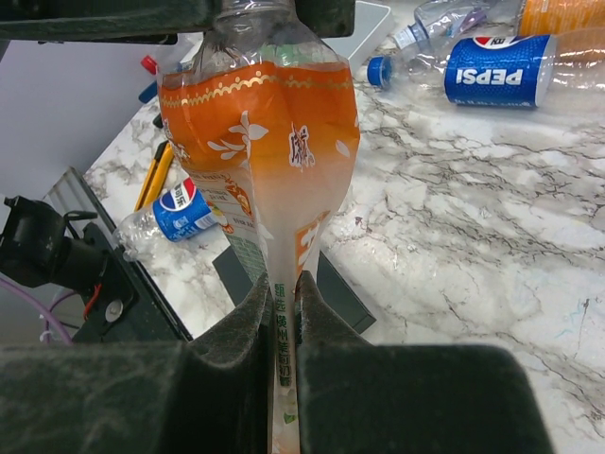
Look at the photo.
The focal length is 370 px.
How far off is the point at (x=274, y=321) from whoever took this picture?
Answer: About 112mm
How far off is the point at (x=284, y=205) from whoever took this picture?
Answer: About 100mm
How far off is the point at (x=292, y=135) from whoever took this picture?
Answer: About 94mm
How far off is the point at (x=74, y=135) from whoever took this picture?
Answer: About 674mm
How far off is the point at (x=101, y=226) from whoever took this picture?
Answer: About 567mm
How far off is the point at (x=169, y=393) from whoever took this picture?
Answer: About 41mm
